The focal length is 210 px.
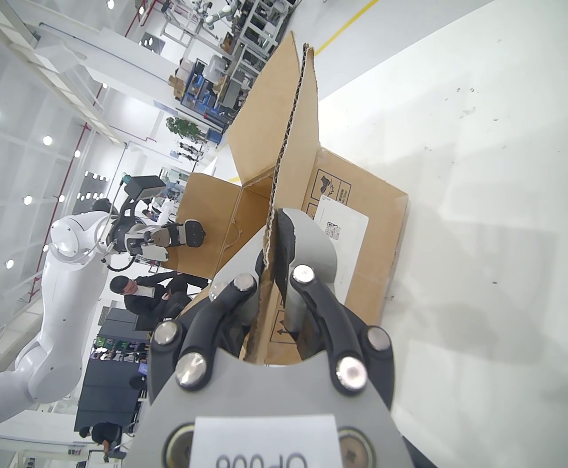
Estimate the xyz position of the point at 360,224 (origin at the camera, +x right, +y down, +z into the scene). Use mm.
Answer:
(86, -1, 216)

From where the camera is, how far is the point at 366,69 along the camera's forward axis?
1.470 meters

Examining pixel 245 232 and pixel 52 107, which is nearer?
pixel 245 232

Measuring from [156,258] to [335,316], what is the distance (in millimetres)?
380

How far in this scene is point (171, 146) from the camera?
19.727ft

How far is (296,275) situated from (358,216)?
0.153 metres

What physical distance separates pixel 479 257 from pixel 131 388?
18.098ft

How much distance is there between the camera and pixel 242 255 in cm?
10.2

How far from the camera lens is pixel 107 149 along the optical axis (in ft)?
19.195

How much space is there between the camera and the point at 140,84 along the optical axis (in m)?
4.401

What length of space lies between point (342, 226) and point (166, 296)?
7.765ft

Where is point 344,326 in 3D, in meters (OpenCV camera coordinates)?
(0.022, 0.032, 0.067)

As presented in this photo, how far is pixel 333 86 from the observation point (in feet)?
5.961

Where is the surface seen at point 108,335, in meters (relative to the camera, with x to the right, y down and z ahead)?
(-2.995, 1.966, 3.619)

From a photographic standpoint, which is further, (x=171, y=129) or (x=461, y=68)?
(x=171, y=129)

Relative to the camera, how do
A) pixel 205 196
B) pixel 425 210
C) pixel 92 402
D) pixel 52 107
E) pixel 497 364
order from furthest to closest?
1. pixel 52 107
2. pixel 92 402
3. pixel 205 196
4. pixel 425 210
5. pixel 497 364

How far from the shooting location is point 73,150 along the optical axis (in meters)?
5.457

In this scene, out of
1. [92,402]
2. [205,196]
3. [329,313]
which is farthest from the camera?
[92,402]

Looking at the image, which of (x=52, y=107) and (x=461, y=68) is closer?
(x=461, y=68)

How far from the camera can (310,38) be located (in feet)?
8.708

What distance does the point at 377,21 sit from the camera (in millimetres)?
1514

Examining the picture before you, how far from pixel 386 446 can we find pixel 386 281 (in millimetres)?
230

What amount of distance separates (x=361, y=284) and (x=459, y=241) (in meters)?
0.123
